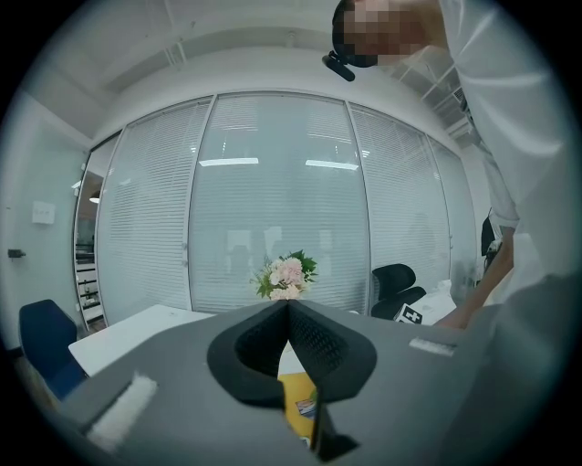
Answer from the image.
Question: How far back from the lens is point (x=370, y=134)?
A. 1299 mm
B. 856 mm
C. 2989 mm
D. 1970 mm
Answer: B

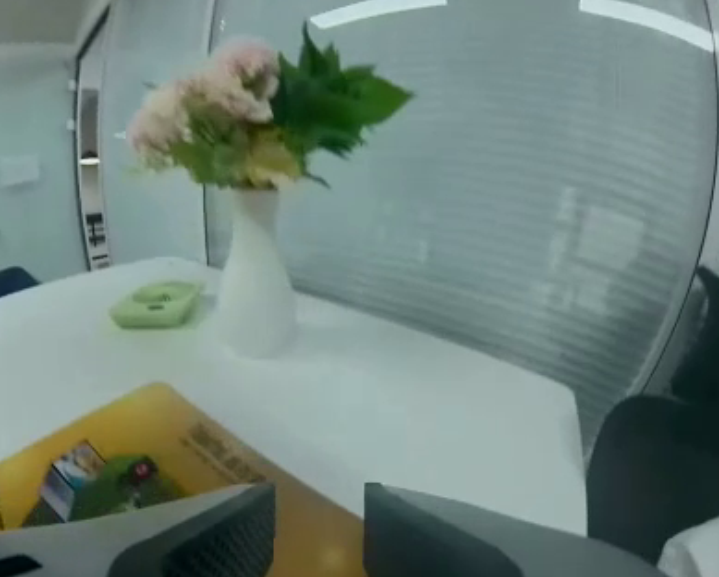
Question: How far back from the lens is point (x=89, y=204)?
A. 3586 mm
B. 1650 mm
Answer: B

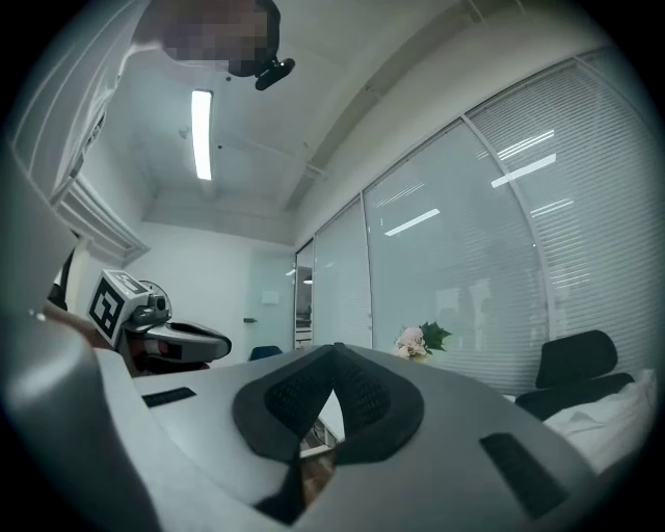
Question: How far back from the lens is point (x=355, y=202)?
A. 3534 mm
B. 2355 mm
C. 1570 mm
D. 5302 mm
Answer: C

